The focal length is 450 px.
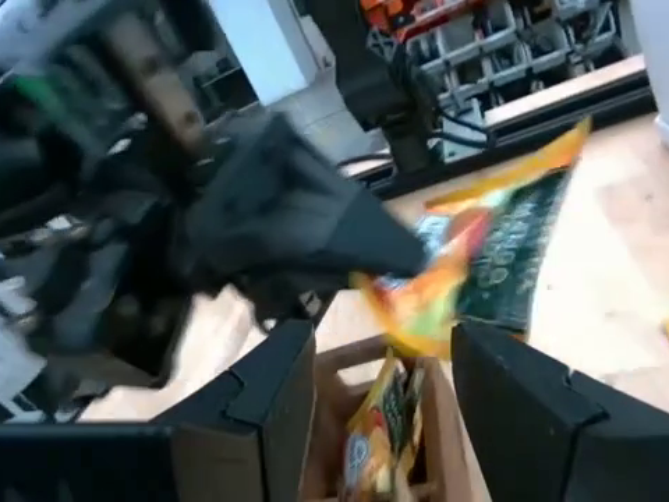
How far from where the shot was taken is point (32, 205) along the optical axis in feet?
0.584

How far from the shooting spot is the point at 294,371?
3.00 inches

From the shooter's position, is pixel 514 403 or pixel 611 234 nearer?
pixel 514 403

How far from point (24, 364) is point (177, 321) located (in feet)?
7.559

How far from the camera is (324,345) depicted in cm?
37.2

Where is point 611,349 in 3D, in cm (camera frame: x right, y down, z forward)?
(15.7, 5.6, 25.0)

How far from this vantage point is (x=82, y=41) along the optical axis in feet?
0.387

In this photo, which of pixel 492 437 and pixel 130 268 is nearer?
pixel 492 437

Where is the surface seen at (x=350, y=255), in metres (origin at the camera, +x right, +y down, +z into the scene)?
(0.005, 0.002, 0.144)

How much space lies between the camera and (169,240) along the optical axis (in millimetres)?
165

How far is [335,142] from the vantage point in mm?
3686

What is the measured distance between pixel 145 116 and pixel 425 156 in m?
0.419

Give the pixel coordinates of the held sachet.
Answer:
(484, 248)

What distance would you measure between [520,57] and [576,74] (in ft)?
0.775

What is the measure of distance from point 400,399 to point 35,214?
179mm

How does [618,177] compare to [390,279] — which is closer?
[390,279]

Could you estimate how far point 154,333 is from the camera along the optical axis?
15.8cm

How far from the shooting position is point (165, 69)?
0.132m
